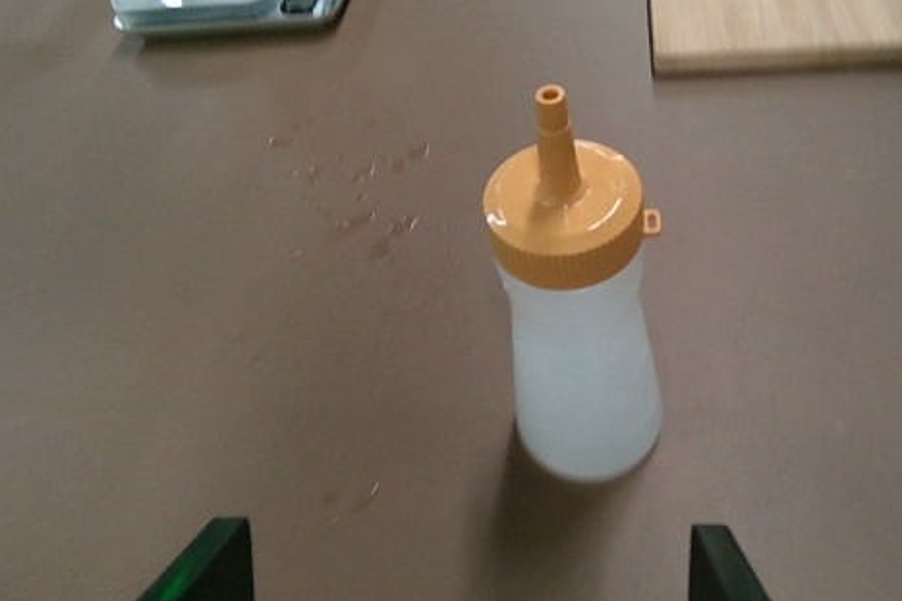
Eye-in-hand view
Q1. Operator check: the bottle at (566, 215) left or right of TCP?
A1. The answer is right.

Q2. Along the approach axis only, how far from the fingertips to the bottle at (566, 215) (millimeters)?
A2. Around 83 mm to go.

